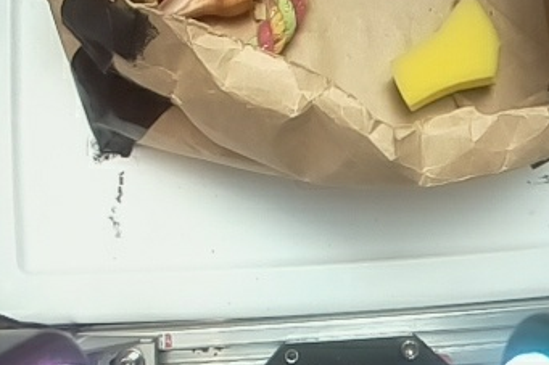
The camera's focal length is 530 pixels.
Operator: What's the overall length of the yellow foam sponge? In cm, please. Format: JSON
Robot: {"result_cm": 6.0}
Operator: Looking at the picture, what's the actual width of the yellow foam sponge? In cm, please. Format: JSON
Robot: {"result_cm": 3.3}
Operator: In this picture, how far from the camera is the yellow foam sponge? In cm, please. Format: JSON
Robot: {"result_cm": 26.6}
